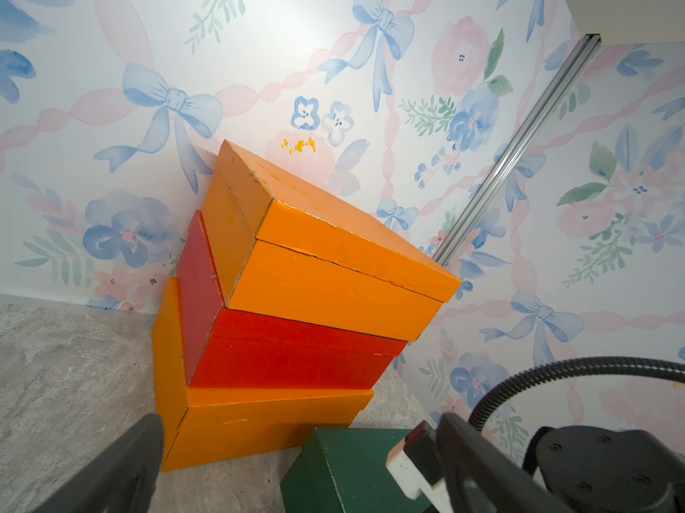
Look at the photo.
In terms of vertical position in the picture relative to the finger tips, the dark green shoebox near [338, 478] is further down.
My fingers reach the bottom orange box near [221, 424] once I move 4.0 in to the left, 9.7 in down and 6.8 in forward.
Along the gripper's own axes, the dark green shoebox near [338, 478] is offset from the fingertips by 1.7 in to the right, 11.4 in down and 5.4 in forward.
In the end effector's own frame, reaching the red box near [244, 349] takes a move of 2.7 in to the left, 6.0 in down and 7.7 in forward.
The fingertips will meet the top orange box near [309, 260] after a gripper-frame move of 0.3 in to the right, 1.8 in down and 8.1 in forward.
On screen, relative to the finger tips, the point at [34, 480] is lower.
